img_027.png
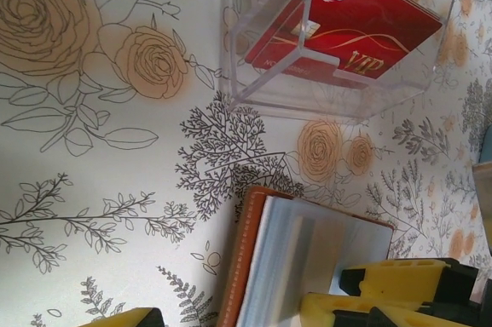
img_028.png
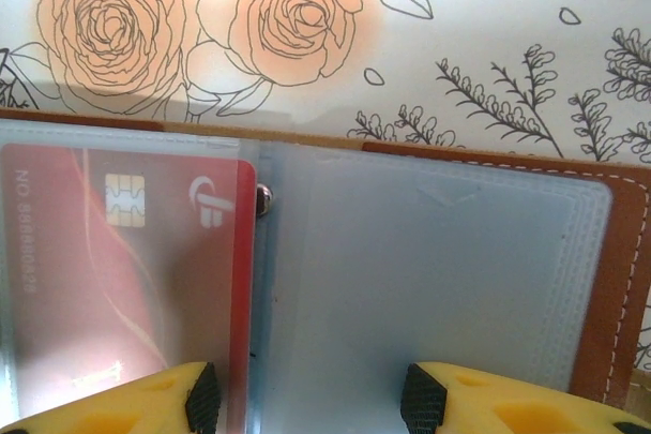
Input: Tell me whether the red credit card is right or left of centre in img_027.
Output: right
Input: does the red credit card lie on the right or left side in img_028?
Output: left
